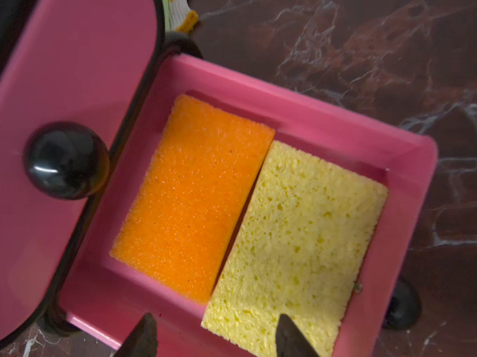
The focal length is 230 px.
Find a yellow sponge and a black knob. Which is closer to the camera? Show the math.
Yellow sponge: pixel (315, 206), depth ≈ 14.6 cm
Black knob: pixel (66, 155), depth ≈ 8.7 cm
Depths: 8.7 < 14.6
Closer: black knob
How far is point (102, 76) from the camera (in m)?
0.109
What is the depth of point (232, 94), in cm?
15.7
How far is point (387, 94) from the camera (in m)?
0.193
